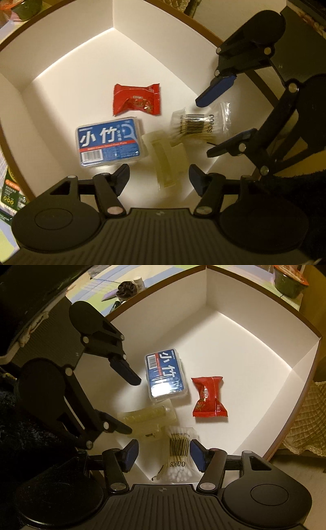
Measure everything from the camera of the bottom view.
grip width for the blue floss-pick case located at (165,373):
2 inches.
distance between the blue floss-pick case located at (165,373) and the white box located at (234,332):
7 inches.
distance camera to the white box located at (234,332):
10 inches.
